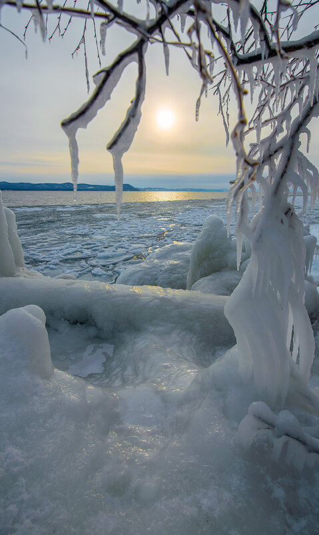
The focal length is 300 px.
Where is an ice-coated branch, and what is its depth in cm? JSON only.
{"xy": [128, 126], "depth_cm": 93.1}
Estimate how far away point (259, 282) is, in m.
1.155
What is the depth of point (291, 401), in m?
1.210
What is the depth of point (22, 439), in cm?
111.4
